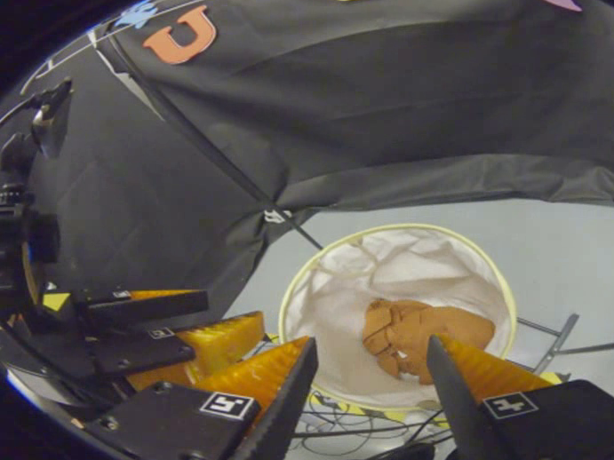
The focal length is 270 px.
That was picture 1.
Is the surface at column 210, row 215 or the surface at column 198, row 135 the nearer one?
The surface at column 198, row 135.
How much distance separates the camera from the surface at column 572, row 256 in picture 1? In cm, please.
Around 49.7 cm.
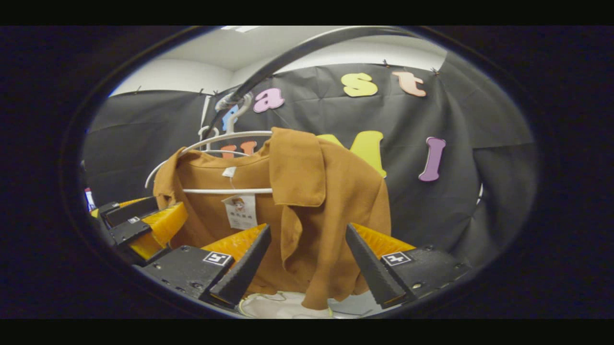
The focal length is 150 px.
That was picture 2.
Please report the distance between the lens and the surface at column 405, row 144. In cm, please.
Around 52.9 cm.
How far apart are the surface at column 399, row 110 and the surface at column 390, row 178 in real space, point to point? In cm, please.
Around 39.1 cm.
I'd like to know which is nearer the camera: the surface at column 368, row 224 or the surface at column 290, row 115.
The surface at column 368, row 224.
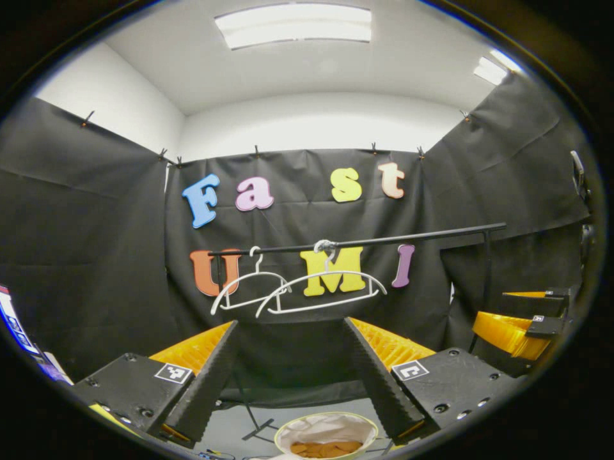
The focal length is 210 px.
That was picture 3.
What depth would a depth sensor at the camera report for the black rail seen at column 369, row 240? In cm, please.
Around 45.2 cm.
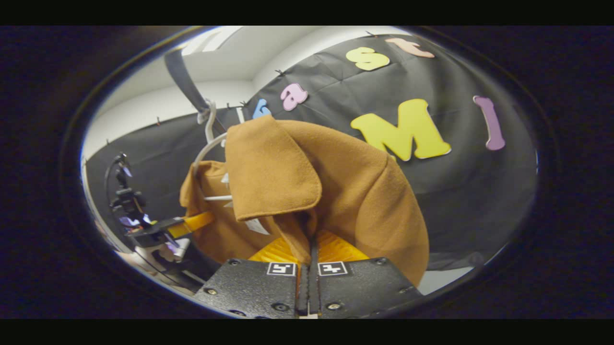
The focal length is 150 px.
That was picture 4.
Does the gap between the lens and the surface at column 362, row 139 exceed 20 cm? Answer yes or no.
Yes.
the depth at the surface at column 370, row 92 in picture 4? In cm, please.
Around 40.1 cm.
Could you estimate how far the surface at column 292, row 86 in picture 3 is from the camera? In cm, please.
Around 165.0 cm.
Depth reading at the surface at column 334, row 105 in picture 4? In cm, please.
Around 53.7 cm.
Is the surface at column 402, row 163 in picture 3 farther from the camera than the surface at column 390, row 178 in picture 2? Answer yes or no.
Yes.
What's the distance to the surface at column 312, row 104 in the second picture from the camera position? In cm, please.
Around 62.5 cm.
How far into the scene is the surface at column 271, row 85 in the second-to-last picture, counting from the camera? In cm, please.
Around 161.7 cm.
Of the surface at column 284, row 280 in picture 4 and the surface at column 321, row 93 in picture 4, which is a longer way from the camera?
The surface at column 321, row 93 in picture 4.
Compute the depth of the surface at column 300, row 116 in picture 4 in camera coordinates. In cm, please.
Around 65.2 cm.
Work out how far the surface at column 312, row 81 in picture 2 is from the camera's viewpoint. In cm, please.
Around 58.0 cm.
